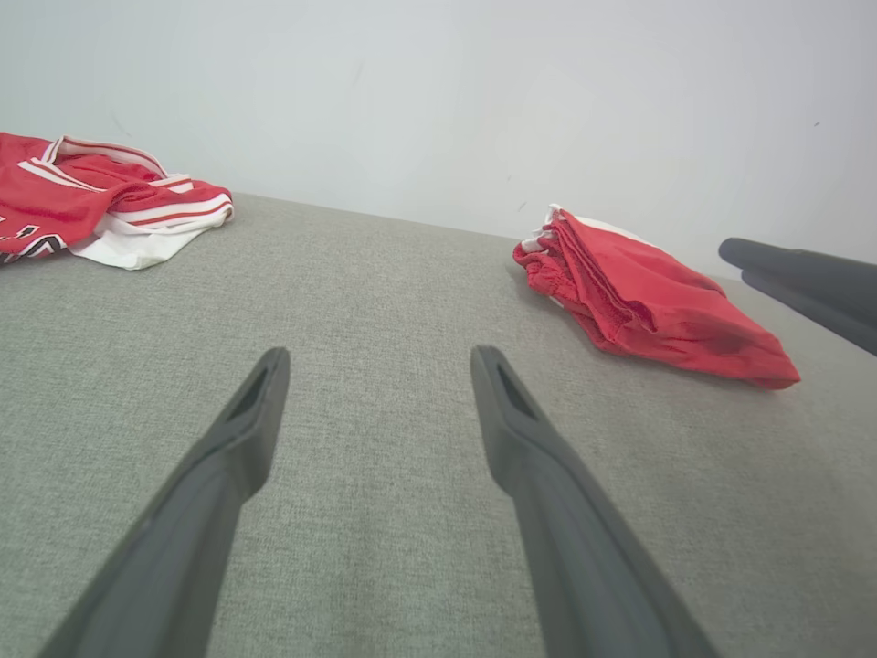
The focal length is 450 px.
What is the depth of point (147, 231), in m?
0.34
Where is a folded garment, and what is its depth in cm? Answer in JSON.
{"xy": [648, 297], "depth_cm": 30.6}
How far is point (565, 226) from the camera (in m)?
0.36
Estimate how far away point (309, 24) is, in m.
0.55
